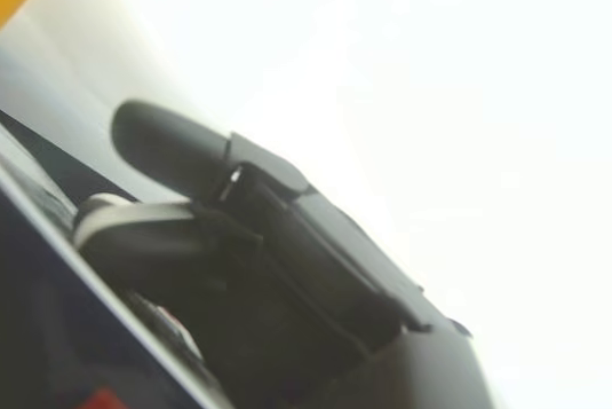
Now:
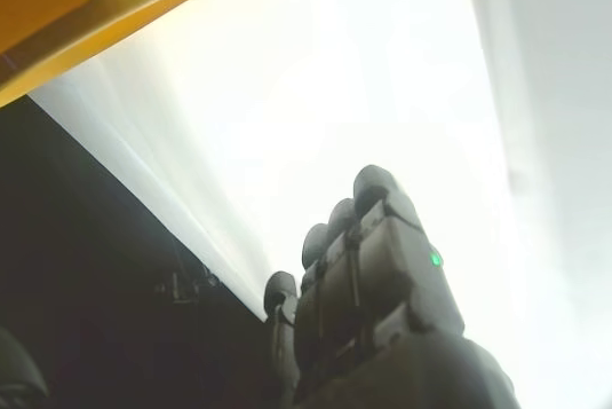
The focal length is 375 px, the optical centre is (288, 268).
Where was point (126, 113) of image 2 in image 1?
[86, 88]
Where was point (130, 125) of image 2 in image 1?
[96, 103]
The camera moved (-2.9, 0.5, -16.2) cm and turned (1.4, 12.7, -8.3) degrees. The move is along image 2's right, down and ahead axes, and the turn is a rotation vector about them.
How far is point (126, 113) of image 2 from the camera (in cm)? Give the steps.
In image 1: (86, 88)
Lens distortion: small
With the camera's turn undone = (86, 88) rotated by (-1.4, -12.7, 8.3) degrees = (0, 35)
Shift in x = 0 - 126 = -126 px
Pixels from centre = 0 - 288 = -288 px
Depth = (focal length * move right - pixels from centre * move ahead) / shift = (375 * (-2.9) - (-288) * (-16.2)) / (-126) = (-1087.5 - 4665.6) / (-126) = -5753.1 / (-126) = 45.7 cm
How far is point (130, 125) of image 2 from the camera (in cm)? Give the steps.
In image 1: (96, 103)
Lens distortion: small
With the camera's turn undone = (96, 103) rotated by (-1.4, -12.7, 8.3) degrees = (10, 55)
Shift in x = 10 - 130 = -120 px
Pixels from centre = 10 - 288 = -278 px
Depth = (focal length * move right - pixels from centre * move ahead) / shift = (375 * (-2.9) - (-278) * (-16.2)) / (-120) = (-1087.5 - 4503.6) / (-120) = -5591.1 / (-120) = 46.6 cm
